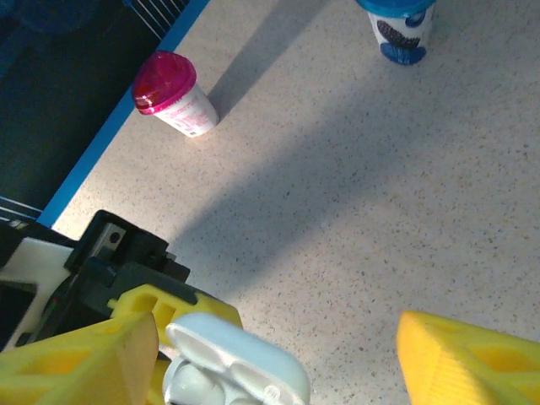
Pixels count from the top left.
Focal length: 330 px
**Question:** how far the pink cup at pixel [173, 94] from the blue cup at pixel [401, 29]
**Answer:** approximately 286 millimetres

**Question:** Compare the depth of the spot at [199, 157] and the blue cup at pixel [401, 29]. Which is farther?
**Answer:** the spot at [199, 157]

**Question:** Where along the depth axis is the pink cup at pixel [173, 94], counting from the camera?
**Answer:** approximately 433 millimetres

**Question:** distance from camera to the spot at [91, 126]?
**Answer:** approximately 663 millimetres

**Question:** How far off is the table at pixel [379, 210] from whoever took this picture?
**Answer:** approximately 367 millimetres

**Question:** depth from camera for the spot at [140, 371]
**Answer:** approximately 84 millimetres

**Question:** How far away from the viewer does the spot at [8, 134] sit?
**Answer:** approximately 563 millimetres

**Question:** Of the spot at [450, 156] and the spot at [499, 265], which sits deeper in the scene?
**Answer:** the spot at [450, 156]

